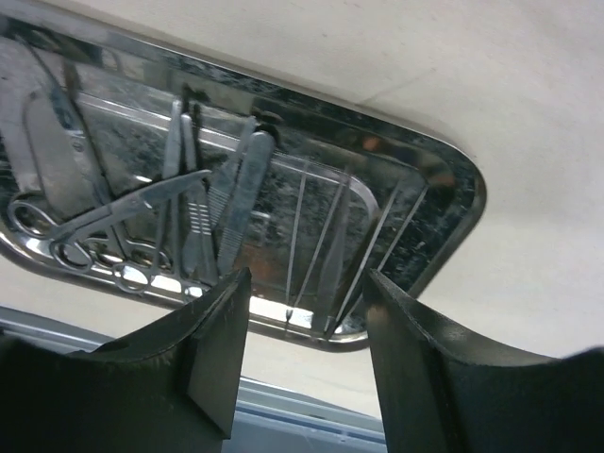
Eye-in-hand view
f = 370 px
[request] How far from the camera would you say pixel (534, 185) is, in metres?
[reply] About 0.157 metres from the camera.
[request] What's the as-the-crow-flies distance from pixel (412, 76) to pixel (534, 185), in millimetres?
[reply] I get 73 millimetres.
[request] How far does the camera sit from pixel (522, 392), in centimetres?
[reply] Its depth is about 4.5 centimetres.
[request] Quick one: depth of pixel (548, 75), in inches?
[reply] Roughly 5.0 inches from the viewpoint.
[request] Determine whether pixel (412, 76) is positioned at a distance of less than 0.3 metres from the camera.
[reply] yes
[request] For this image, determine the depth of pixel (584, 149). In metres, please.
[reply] Roughly 0.144 metres from the viewpoint.
